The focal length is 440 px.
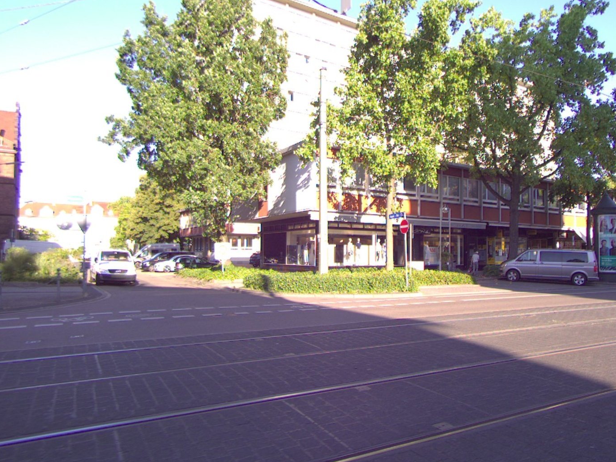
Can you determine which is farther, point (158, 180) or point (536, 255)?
point (158, 180)

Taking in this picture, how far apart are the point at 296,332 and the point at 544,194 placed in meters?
33.5

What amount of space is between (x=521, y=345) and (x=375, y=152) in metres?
18.4

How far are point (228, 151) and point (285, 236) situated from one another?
8.39 metres

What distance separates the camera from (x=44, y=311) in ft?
46.0

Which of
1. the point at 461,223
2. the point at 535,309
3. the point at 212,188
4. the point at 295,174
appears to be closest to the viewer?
the point at 535,309

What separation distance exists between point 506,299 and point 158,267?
109ft

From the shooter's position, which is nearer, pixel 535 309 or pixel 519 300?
pixel 535 309

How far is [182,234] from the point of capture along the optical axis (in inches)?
2763

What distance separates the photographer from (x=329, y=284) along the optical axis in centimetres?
1829

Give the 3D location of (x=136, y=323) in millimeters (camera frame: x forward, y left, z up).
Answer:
(11616, 4441, -2303)

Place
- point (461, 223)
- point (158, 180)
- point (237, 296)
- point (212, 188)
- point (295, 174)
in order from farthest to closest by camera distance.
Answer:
1. point (461, 223)
2. point (158, 180)
3. point (295, 174)
4. point (212, 188)
5. point (237, 296)

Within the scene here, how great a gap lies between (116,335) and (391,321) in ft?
21.4

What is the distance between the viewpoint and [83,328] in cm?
1082

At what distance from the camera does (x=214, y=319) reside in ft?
39.3

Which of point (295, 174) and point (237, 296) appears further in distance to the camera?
point (295, 174)

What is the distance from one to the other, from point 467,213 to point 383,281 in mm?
18325

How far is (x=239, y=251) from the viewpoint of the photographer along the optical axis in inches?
2382

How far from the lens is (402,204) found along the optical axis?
3056 centimetres

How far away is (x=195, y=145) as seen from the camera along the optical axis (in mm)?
26409

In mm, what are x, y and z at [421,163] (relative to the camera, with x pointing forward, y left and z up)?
(25392, -6567, 3767)

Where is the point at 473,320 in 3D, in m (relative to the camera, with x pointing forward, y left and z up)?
(10.55, -4.01, -2.08)

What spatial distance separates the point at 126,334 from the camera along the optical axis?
32.3ft
